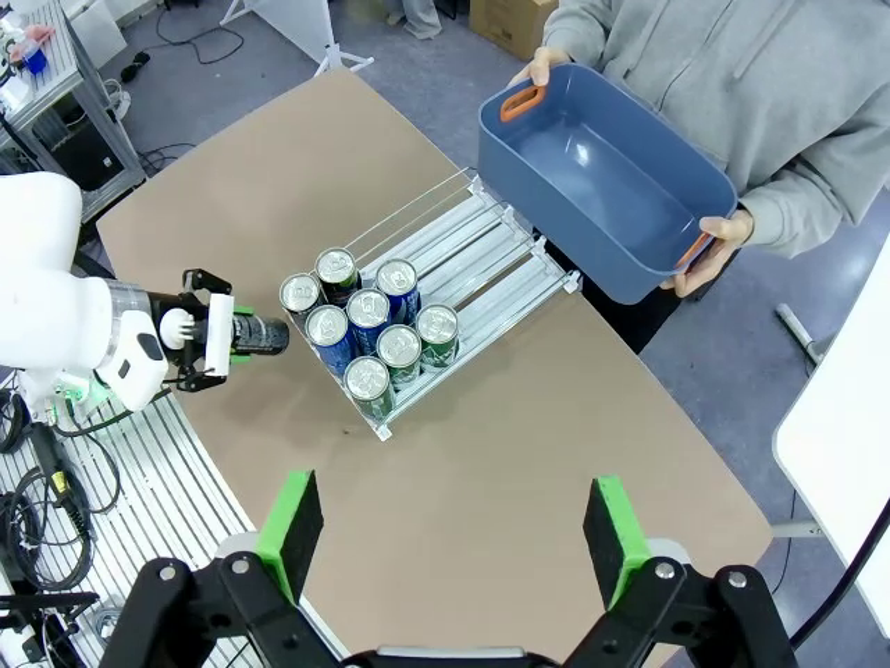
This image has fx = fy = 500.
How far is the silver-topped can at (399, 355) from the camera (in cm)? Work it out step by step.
Real size ~ 4.5 cm
Endpoints: (386, 362), (421, 345)
Apparent size = sqrt((421 - 386)**2 + (362 - 345)**2) = 39 px
Distance = focal length * real size / apparent size = 500 * 4.5 / 39 = 57.7 cm
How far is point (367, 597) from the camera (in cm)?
61.4
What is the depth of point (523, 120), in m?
0.598
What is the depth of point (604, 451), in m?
0.685
